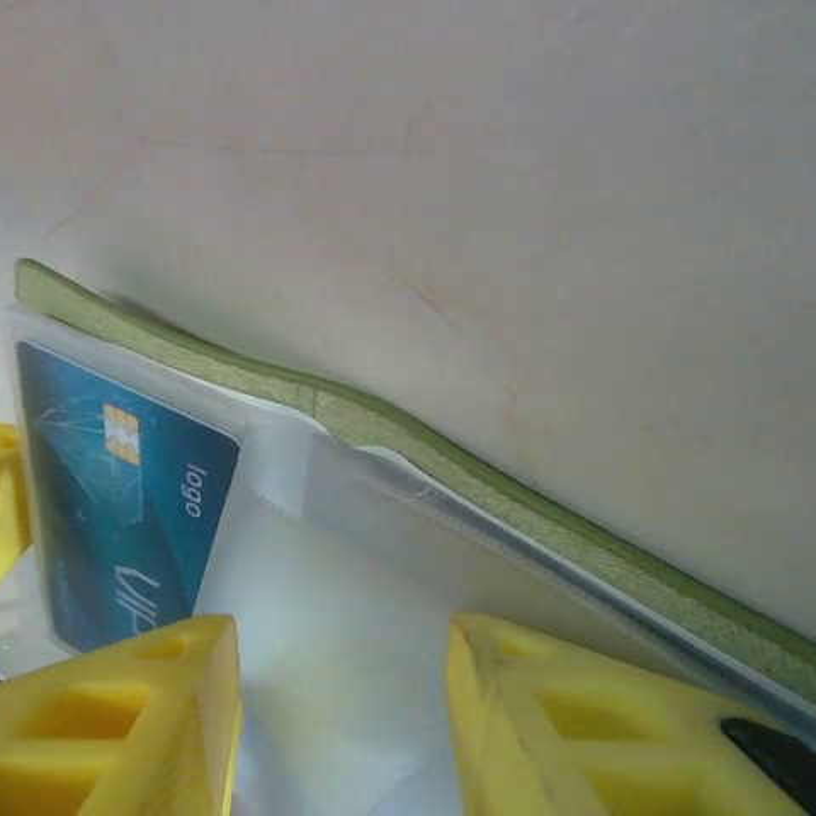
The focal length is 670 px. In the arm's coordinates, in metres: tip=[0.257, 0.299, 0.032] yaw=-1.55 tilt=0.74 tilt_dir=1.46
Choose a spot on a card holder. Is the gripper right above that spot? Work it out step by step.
Card holder: pixel (476, 468)
Spot straight below the gripper: (409, 598)
Gap right in the image: about 0.008 m
Gap up in the image: about 0.024 m
Image right, in the arm's axes = (cos(yaw), sin(yaw)) = (cos(-1.55), sin(-1.55)) = (0.021, -1.000)
Image up, in the arm's axes = (-sin(yaw), cos(yaw)) = (1.000, 0.021)
Move = gap right * image right + gap up * image up = 0.008 * (0.021, -1.000) + 0.024 * (1.000, 0.021) = (0.024, -0.007) m
New position = tip + move = (0.257, 0.299) + (0.024, -0.007) = (0.281, 0.292) m
Distance to move = sqrt(0.024^2 + (-0.007)^2) = 0.025 m
Lined up (within 0.02 m)? 0.025 >= 0.02, so no
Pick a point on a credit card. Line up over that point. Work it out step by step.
Credit card: pixel (119, 493)
Spot straight below the gripper: (409, 598)
Gap right in the image: about -0.059 m
Gap up in the image: about 0.002 m
Image right, in the arm's axes = (cos(yaw), sin(yaw)) = (cos(-1.55), sin(-1.55)) = (0.021, -1.000)
Image up, in the arm's axes = (-sin(yaw), cos(yaw)) = (1.000, 0.021)
Move = gap right * image right + gap up * image up = -0.059 * (0.021, -1.000) + 0.002 * (1.000, 0.021) = (0.001, 0.059) m
New position = tip + move = (0.257, 0.299) + (0.001, 0.059) = (0.258, 0.358) m
Distance to move = sqrt(0.001^2 + 0.059^2) = 0.059 m
Lined up before moving (within 0.02 m)? 0.059 >= 0.02, so no
